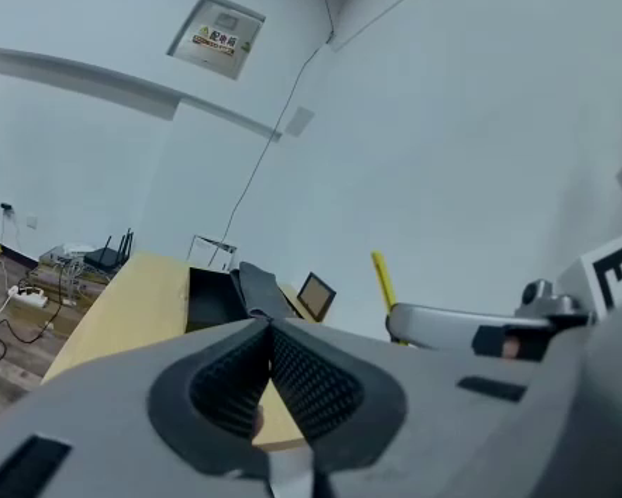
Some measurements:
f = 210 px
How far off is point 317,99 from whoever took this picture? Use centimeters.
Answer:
107.5
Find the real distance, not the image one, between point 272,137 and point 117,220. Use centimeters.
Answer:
113.0
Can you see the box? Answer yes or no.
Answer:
Yes.
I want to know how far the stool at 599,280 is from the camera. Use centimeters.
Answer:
Can't see any stool.
